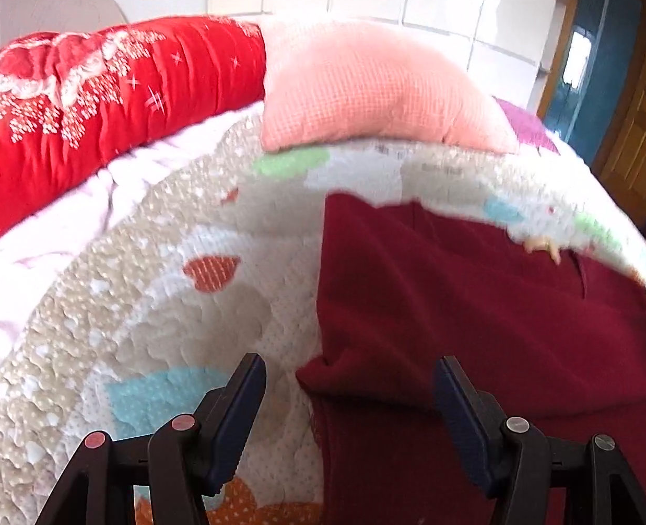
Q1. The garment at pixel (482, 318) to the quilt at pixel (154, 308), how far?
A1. 0.221 m.

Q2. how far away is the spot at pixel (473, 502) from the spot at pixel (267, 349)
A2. 0.145 m.

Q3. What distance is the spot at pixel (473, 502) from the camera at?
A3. 0.110 m.

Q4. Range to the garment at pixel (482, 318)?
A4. 0.182 m.

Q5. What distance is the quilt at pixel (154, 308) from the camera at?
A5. 0.205 m.

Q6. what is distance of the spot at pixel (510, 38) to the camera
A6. 1.280 m.

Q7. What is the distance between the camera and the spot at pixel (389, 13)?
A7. 1.382 m.

